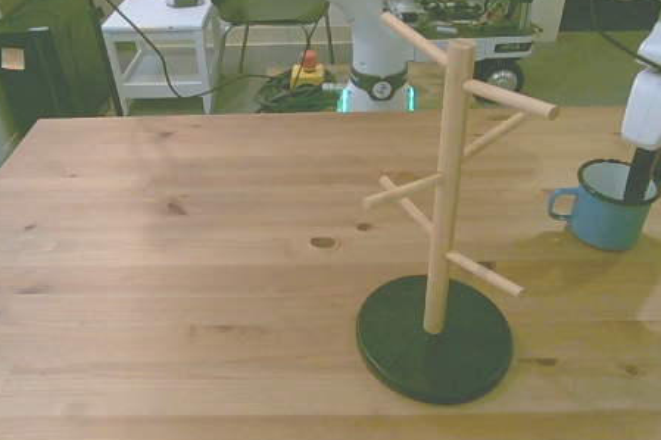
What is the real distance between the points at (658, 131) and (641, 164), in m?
0.08
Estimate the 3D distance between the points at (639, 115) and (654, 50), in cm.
6.5
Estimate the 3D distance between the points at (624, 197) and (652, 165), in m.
0.05
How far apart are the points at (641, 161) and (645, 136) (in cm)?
6.8
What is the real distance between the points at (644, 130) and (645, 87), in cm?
4.3
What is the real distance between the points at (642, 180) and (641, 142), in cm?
8.0
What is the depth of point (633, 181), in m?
0.65
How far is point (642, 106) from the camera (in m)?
0.57
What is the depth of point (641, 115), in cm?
57.7
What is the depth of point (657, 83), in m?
0.57
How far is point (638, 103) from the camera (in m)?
0.58
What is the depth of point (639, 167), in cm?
63.8
